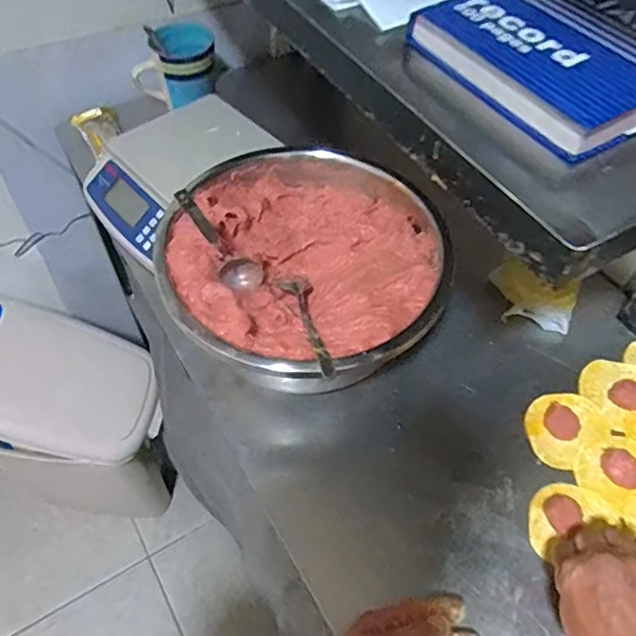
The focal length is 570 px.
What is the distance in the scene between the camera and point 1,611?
3.897 feet

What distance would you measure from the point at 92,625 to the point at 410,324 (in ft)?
3.516

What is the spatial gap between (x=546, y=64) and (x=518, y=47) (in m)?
0.024

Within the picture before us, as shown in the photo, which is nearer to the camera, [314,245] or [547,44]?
[547,44]

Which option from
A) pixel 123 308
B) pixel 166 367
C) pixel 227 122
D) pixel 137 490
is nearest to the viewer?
pixel 227 122

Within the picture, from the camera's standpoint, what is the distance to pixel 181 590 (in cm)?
121.4

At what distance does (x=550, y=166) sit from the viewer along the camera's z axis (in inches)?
14.57

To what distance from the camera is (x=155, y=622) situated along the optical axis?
1.189 metres

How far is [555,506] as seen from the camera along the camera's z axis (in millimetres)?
540

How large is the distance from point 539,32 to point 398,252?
0.240 m

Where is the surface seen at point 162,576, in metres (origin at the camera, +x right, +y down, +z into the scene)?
(-0.337, 0.559, 1.234)

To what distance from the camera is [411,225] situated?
61.5cm

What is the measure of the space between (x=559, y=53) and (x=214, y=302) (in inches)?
13.45

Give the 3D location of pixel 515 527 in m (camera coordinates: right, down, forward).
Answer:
(0.183, 0.194, 0.530)

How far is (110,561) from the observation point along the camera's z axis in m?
1.255

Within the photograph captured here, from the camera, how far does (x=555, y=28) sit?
1.356ft

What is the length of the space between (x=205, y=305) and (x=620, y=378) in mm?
448

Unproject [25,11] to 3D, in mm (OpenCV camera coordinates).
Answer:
(-450, -472, 879)

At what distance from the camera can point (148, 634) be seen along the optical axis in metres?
1.178

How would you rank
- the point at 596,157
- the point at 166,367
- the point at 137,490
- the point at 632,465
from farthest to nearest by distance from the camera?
the point at 137,490 > the point at 166,367 > the point at 632,465 > the point at 596,157

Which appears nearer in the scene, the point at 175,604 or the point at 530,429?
the point at 530,429

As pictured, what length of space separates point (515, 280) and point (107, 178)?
53.8cm

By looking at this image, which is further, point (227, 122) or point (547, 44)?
point (227, 122)
